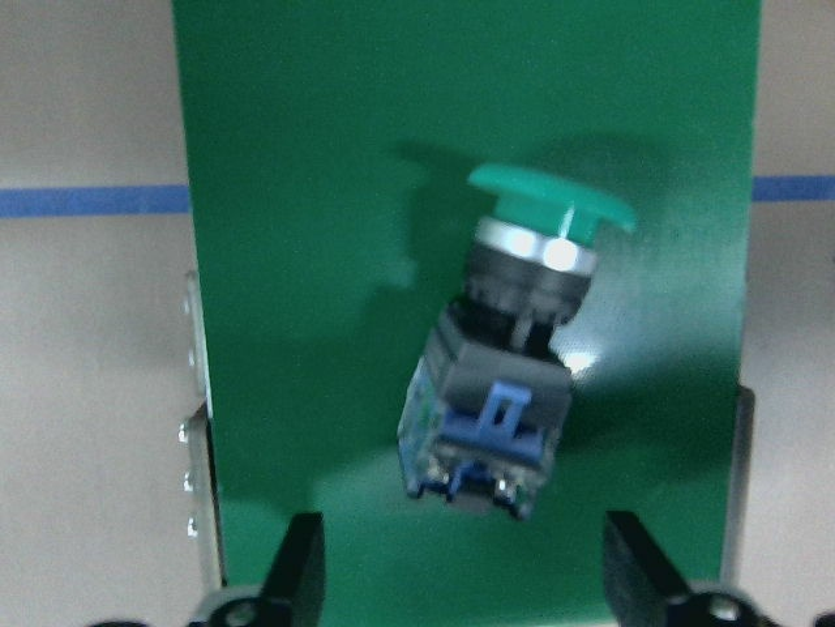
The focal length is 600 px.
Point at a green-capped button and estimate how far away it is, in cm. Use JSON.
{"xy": [552, 205], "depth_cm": 13.2}
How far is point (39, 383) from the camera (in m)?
0.224
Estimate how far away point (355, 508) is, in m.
0.169
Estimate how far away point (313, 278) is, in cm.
15.6
